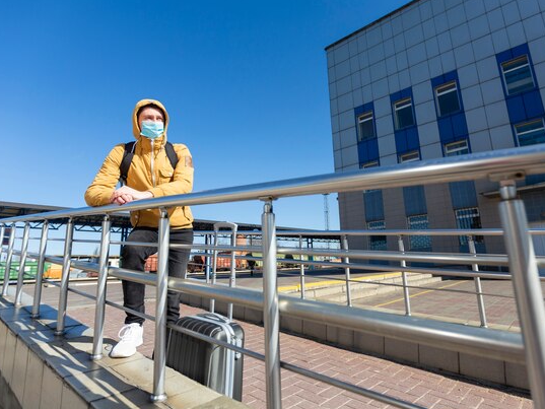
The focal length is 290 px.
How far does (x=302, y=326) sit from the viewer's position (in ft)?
14.5

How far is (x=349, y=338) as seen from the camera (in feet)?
12.5

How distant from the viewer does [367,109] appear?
19139 mm

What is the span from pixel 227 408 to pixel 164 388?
41 cm

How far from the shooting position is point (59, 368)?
1.82 m

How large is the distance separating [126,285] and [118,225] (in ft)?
68.2

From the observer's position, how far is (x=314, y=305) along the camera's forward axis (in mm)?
1025

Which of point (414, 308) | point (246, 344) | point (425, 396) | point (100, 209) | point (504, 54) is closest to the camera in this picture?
point (100, 209)

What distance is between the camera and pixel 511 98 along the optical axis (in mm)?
13937

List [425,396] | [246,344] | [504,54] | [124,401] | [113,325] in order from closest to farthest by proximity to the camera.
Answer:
[124,401]
[425,396]
[246,344]
[113,325]
[504,54]

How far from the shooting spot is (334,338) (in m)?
3.98

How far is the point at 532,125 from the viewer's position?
13.4 metres

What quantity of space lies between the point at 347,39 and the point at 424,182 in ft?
77.7

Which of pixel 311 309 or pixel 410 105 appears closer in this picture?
pixel 311 309

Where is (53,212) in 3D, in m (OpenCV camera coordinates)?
(-2.01, 0.08, 2.70)

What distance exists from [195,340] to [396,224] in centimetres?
1680

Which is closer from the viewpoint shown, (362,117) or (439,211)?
(439,211)

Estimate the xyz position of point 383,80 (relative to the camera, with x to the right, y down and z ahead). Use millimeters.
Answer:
(7040, -7859, 18694)

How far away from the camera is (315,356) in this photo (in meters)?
3.47

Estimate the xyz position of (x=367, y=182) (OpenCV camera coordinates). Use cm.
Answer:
(30, -7, 91)

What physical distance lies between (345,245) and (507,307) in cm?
334

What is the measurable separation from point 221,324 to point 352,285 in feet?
23.1

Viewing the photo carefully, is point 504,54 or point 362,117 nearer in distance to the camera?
point 504,54
